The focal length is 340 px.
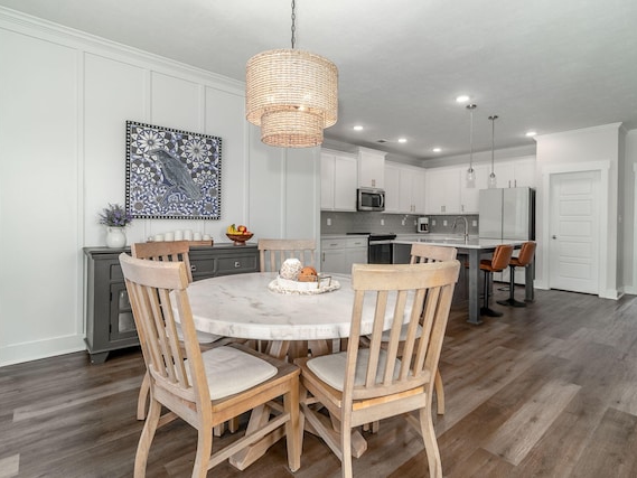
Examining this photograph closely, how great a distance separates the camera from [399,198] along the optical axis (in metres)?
7.12

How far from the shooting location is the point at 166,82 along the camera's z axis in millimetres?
3282

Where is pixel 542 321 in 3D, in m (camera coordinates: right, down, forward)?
(2.55, 0.94, 3.82)

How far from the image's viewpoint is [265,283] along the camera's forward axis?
2046mm

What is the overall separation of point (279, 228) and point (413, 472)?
9.75ft

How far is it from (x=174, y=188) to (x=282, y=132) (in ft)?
5.90

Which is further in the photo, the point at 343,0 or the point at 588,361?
the point at 588,361

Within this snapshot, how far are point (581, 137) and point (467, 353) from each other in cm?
440

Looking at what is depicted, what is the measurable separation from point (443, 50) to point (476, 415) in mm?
2828

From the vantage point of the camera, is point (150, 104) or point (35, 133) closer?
point (35, 133)

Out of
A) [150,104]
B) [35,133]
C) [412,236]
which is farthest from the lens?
[412,236]

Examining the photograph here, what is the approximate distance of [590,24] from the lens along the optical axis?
8.11 feet

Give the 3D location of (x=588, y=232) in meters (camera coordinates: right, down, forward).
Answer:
(4.22, -0.11, 5.23)

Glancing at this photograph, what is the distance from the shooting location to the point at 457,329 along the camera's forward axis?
3559mm

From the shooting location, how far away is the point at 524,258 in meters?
4.38

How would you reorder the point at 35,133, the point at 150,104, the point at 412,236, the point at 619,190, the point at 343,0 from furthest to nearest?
1. the point at 412,236
2. the point at 619,190
3. the point at 150,104
4. the point at 35,133
5. the point at 343,0

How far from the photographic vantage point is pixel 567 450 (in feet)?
5.39

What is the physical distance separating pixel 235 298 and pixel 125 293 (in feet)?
5.20

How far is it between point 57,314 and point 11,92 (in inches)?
67.9

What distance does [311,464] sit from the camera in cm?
155

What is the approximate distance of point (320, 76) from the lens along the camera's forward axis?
5.79 feet

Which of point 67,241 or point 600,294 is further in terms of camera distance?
point 600,294

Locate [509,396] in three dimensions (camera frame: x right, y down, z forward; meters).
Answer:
(1.23, 1.01, 2.17)
